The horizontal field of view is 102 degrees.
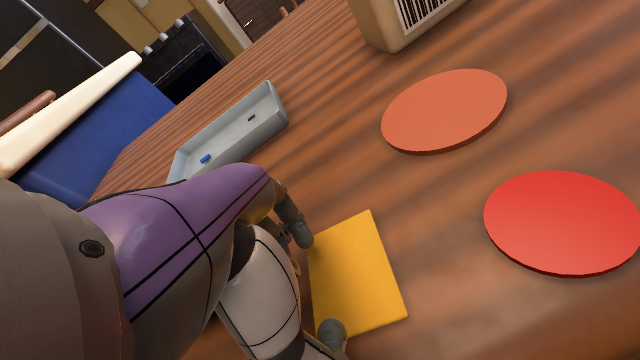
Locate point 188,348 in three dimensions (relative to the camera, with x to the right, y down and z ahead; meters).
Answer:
(-0.033, 0.042, 0.064)

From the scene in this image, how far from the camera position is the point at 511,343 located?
4.65 inches

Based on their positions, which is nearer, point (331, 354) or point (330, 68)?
point (331, 354)

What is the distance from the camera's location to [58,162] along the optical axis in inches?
29.80

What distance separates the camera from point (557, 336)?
0.113 m

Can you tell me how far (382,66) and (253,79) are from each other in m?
0.383

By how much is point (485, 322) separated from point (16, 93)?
129.85 inches

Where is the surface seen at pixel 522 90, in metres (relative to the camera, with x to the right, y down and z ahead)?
(0.153, -0.067, 0.196)

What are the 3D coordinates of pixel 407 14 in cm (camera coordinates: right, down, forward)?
(10.0, -18.8, 29.6)

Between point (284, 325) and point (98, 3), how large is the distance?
375.7 centimetres

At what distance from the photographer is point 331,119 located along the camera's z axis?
31.7cm

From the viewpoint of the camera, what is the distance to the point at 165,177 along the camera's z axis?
520 mm

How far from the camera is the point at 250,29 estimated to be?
2.288 metres

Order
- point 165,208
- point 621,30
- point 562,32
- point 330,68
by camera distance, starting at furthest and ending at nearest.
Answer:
point 330,68 > point 562,32 > point 621,30 > point 165,208

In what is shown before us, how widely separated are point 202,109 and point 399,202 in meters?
0.668

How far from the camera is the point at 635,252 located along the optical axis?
4.49 inches

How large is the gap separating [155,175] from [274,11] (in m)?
2.229

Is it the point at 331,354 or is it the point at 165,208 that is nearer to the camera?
the point at 165,208

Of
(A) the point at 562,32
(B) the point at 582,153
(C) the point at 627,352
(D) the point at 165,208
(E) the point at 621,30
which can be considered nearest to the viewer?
(D) the point at 165,208

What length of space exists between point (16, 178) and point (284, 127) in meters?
0.793

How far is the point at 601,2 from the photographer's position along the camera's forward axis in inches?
8.16

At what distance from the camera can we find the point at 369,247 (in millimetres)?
180

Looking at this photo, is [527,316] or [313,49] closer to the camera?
[527,316]
